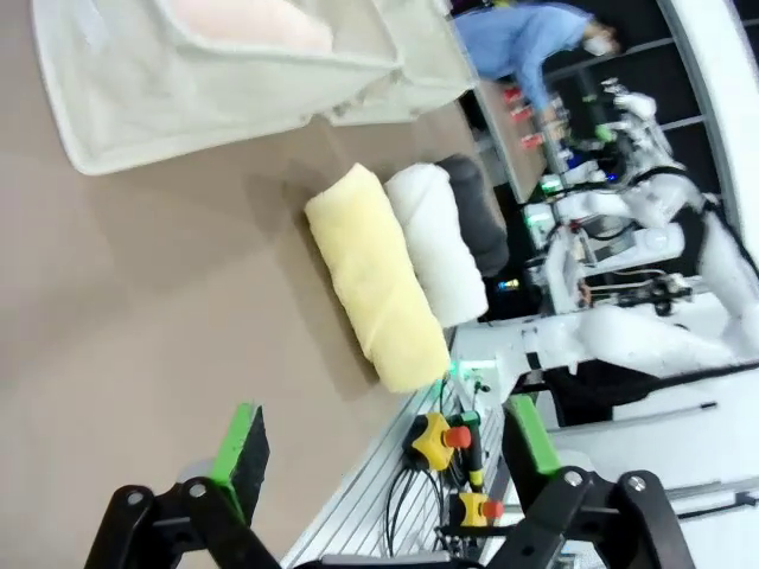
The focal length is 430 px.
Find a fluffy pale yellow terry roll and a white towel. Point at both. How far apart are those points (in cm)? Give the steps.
Fluffy pale yellow terry roll: pixel (357, 231), depth ~ 38.5 cm
White towel: pixel (420, 192), depth ~ 51.8 cm
Difference across the image ~ 9.8 cm
Depth difference = 51.8 - 38.5 = 13.3 cm
Distance = sqrt(difference across the image**2 + depth difference**2) = sqrt(9.8**2 + 13.3**2) = 16.5 cm
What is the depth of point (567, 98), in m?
3.660
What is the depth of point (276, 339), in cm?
35.2
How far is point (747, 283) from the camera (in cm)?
64.0
